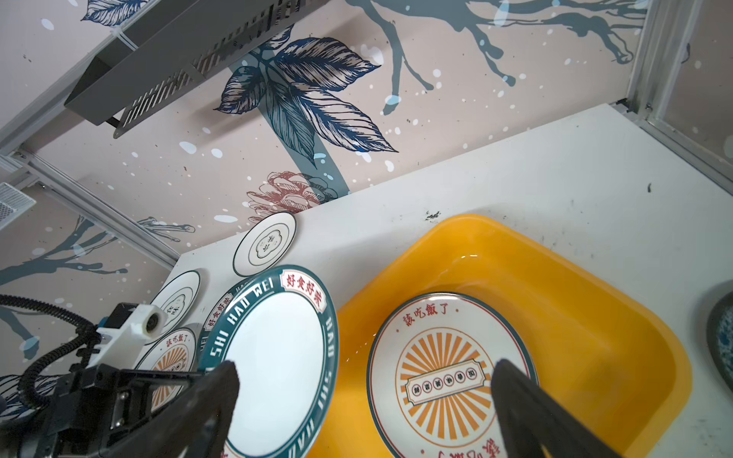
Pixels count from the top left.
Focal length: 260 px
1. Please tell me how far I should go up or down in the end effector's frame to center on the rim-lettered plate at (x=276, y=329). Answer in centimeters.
It's 12.2 cm down in the gripper's frame.
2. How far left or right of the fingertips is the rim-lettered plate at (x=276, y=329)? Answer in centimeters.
About 9.4 cm to the left.
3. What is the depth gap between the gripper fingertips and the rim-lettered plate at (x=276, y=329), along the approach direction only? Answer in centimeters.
13.2 cm more.
